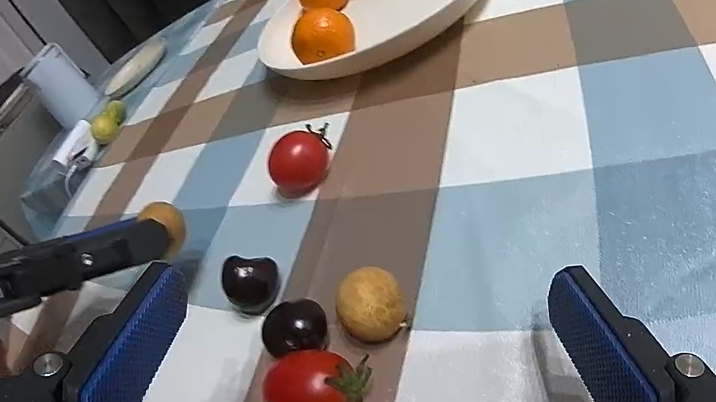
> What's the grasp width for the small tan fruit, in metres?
Approximately 0.024 meters.
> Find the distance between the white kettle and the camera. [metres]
I'd estimate 0.970 meters.
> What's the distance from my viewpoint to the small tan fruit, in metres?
The camera is 0.142 meters from the small tan fruit.
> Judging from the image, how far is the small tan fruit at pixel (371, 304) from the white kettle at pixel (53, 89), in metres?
Best guess: 1.198 meters.
